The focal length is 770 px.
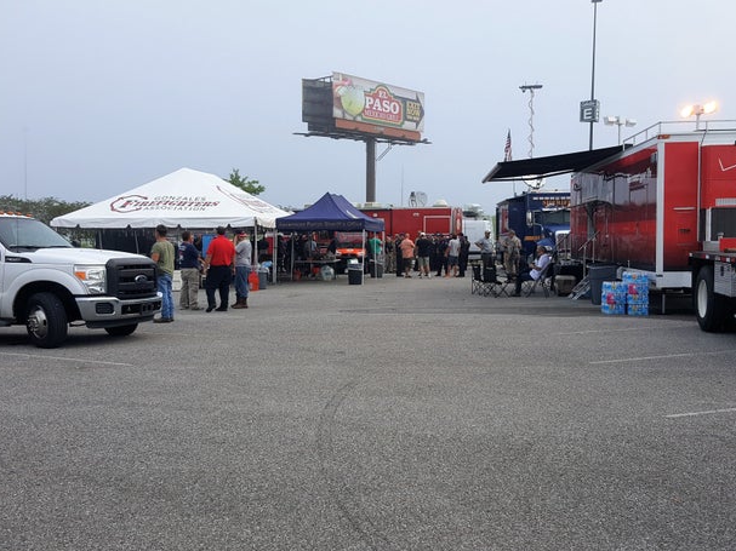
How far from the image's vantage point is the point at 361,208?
124ft

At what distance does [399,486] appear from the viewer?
4.68 m

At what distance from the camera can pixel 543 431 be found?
19.4ft

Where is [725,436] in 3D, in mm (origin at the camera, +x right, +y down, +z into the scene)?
(2690, 1213, 5757)

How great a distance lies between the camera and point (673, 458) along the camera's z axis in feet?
17.1

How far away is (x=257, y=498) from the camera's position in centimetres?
450

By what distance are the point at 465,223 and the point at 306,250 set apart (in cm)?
1317

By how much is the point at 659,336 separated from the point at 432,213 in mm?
24798

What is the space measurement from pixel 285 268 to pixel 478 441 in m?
24.4

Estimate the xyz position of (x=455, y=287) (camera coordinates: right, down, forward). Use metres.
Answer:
(2.74, 0.38, 24.18)

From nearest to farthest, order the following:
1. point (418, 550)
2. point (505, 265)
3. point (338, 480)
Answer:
1. point (418, 550)
2. point (338, 480)
3. point (505, 265)

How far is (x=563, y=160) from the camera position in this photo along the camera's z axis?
18.1 metres

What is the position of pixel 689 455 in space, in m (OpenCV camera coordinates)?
(2.21, 1.24, 5.27)

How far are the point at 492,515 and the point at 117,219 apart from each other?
20759mm

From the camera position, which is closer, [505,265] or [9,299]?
[9,299]

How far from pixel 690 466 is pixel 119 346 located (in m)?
8.11

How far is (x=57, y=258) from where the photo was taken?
10755 mm

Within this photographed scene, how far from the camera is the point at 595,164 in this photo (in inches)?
723

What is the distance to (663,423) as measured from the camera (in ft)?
20.2

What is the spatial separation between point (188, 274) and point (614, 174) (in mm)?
9679

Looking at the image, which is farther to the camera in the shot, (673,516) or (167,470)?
(167,470)

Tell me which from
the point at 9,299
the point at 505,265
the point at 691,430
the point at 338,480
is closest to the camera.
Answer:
the point at 338,480

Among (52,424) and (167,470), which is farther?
(52,424)
